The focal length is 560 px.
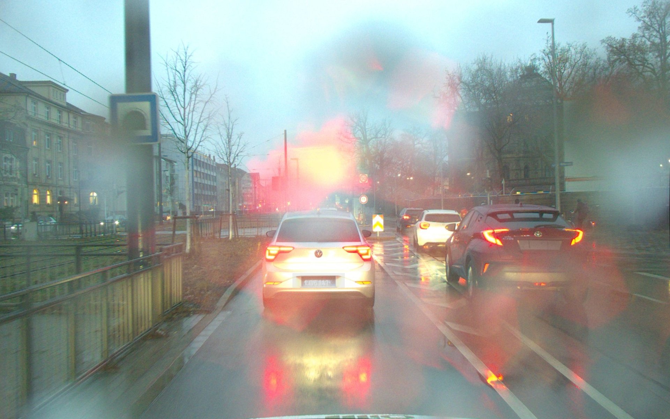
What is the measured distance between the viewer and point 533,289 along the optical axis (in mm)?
8232

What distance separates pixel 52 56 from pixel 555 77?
2009 cm

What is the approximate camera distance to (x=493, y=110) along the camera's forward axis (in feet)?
179

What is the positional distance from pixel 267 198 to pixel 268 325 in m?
1.63

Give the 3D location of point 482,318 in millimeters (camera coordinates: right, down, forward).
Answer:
(2065, 1564, 8207)

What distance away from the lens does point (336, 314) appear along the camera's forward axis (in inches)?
304

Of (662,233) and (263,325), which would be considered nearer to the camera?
(263,325)

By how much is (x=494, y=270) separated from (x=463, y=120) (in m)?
54.1

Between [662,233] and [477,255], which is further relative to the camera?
[662,233]

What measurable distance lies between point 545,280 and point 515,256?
0.52 m

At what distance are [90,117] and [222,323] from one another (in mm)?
2925

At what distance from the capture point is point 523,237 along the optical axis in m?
8.20

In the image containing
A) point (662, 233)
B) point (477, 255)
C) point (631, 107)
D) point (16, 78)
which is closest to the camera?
point (16, 78)

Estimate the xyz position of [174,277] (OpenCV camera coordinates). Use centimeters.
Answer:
(-224, 92, 760)

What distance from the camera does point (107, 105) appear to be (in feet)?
22.6

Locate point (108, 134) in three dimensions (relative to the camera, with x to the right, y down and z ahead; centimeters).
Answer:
(-285, -84, 690)

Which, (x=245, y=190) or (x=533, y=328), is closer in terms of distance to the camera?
(x=245, y=190)

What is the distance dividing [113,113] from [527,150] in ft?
18.6

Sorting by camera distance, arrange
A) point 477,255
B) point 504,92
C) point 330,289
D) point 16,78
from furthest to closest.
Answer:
point 504,92 → point 477,255 → point 330,289 → point 16,78

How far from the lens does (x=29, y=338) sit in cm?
372

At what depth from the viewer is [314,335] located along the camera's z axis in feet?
25.0

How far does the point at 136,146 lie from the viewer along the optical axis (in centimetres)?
698

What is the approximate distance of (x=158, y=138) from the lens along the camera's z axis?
698 cm
